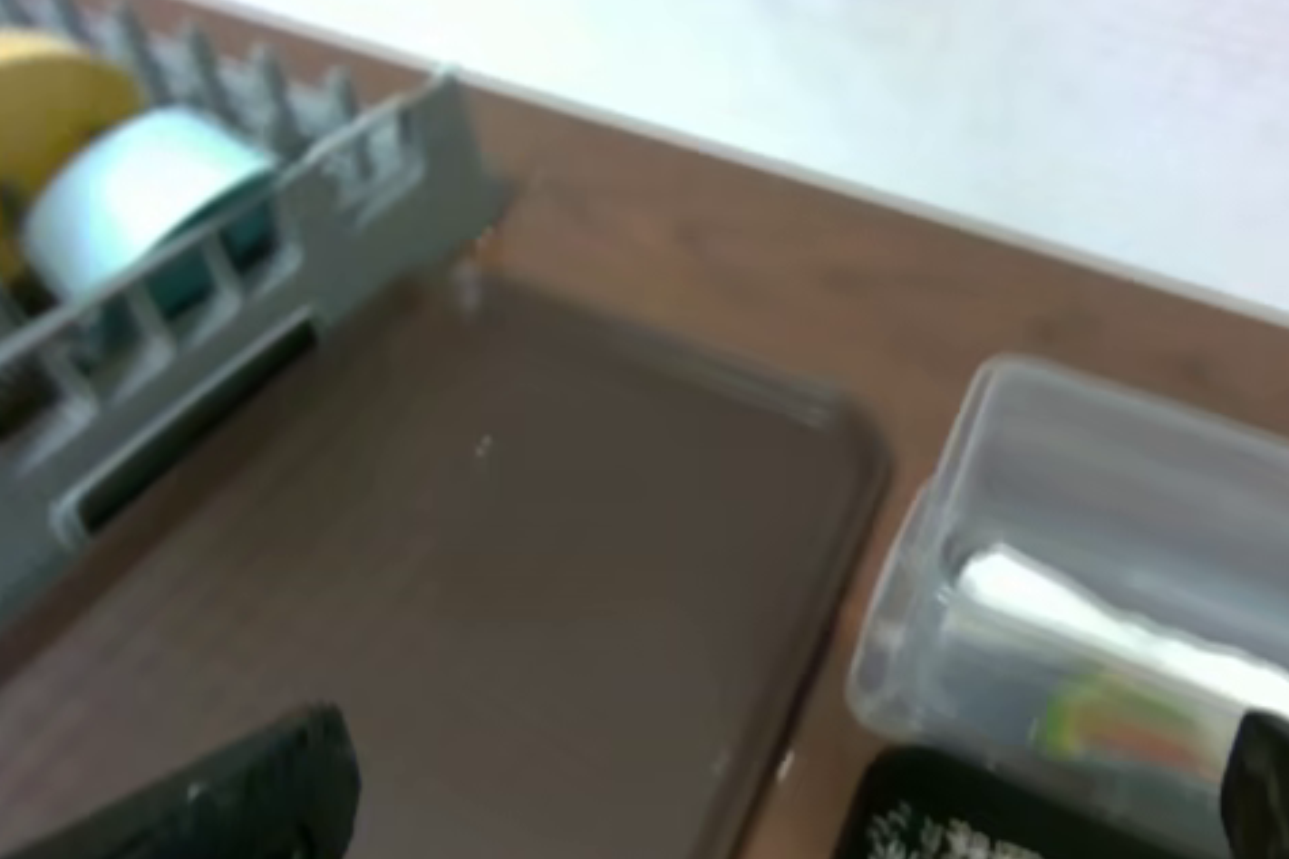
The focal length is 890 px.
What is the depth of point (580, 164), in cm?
62.0
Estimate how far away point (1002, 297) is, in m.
0.570
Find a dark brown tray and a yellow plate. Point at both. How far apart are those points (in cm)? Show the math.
Dark brown tray: pixel (504, 536), depth ≈ 40.9 cm
Yellow plate: pixel (20, 96), depth ≈ 34.6 cm
Difference across the image ≈ 24.9 cm
Depth difference = 40.9 - 34.6 = 6.3 cm
Distance = sqrt(difference across the image^2 + depth difference^2) = sqrt(24.9^2 + 6.3^2) = 25.7 cm
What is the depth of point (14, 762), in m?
0.323
